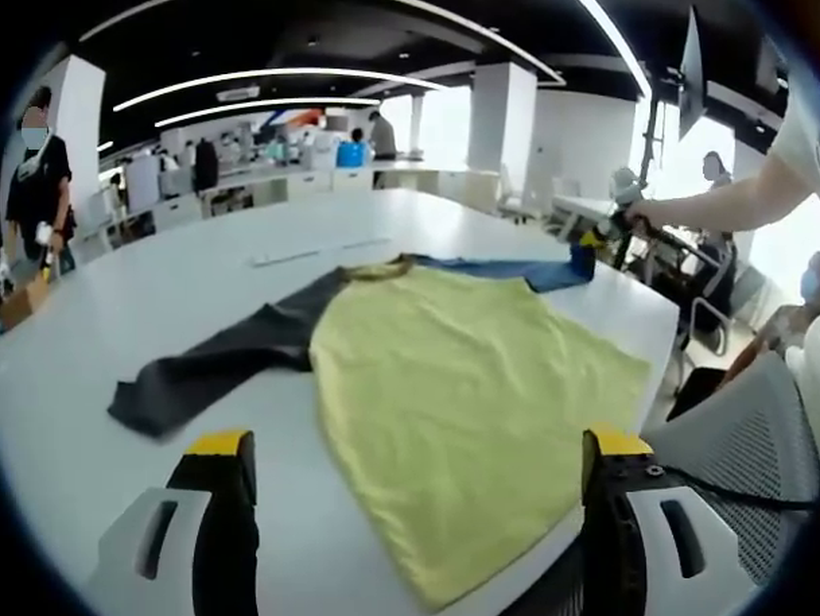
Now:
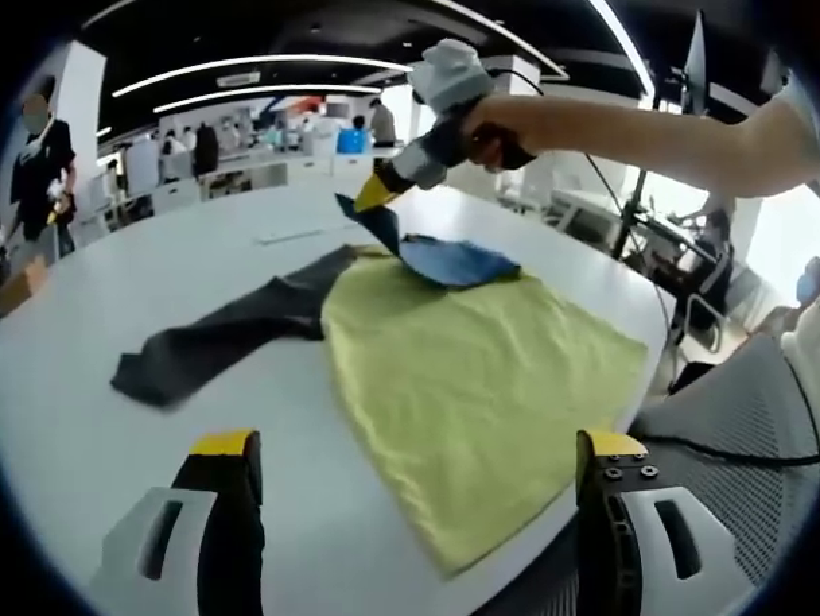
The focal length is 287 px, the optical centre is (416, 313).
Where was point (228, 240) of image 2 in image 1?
[223, 262]
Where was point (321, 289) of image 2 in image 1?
[311, 316]
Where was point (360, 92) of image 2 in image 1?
[359, 104]
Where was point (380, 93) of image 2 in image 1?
[379, 105]
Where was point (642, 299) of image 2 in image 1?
[645, 311]
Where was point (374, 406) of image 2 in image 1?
[360, 441]
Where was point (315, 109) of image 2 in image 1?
[315, 122]
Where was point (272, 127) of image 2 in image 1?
[273, 141]
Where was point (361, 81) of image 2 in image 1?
[360, 93]
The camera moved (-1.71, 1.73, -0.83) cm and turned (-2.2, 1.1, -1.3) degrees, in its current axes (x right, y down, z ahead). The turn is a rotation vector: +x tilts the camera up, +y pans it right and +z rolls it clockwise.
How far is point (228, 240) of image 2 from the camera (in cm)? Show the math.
In image 1: (223, 262)
Lens distortion: too large to triangulate
Depth ≈ 47.2 cm
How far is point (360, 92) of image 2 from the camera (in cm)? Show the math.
In image 1: (359, 104)
Lens distortion: too large to triangulate
Depth ≈ 519.5 cm
